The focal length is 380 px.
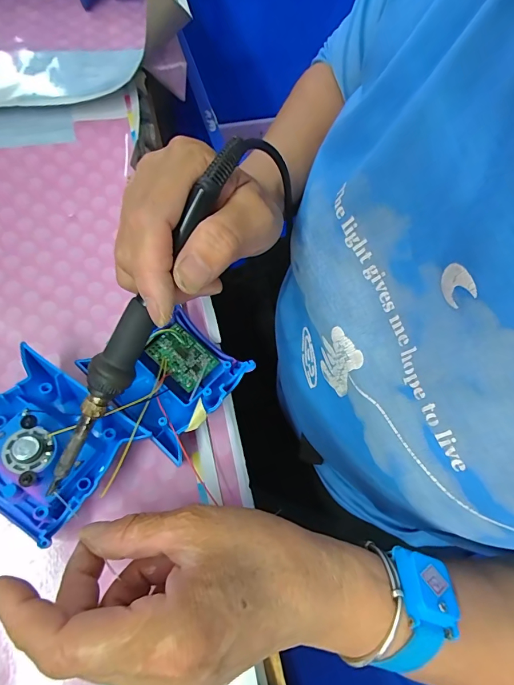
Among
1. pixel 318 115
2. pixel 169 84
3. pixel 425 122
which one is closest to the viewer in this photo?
pixel 425 122

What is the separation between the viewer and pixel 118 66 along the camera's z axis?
35.6 centimetres

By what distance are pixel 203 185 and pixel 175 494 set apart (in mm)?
187

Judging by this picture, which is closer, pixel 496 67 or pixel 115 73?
pixel 496 67

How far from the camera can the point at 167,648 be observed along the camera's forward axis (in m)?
0.137

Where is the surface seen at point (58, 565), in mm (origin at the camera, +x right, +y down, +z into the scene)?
(-119, 135, 229)

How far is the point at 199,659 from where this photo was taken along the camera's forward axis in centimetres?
13.9

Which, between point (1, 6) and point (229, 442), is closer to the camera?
point (229, 442)

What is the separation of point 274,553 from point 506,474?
11.4 cm

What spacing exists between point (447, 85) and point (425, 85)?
0.013m

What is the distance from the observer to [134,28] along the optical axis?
1.279 ft

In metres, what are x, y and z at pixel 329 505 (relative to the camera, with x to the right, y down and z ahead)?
(0.093, 0.210, 0.483)

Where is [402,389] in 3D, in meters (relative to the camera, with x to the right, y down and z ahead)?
(0.083, 0.027, 0.215)

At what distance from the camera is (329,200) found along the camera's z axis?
25.2 centimetres

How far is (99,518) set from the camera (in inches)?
9.44

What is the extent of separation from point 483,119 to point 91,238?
275 mm

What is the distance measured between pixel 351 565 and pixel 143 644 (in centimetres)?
10.7

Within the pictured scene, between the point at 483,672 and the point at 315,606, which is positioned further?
the point at 483,672

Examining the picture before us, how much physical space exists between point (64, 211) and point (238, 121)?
0.772 m

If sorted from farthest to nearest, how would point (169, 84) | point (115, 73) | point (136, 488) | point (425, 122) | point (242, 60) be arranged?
point (242, 60)
point (169, 84)
point (115, 73)
point (136, 488)
point (425, 122)

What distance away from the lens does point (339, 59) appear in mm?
319

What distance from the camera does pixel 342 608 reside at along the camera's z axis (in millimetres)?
183

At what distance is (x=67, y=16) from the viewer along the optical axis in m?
0.389
